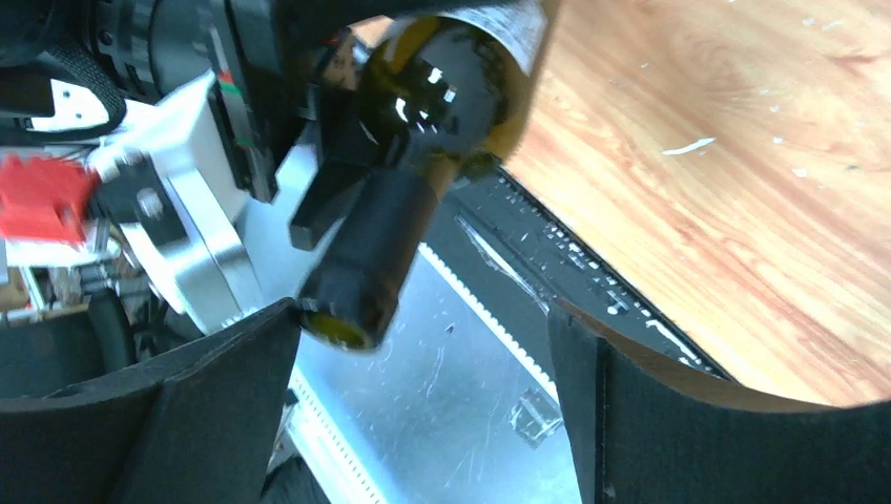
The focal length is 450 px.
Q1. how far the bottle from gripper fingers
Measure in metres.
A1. The fingertips are 0.089 metres from the bottle.

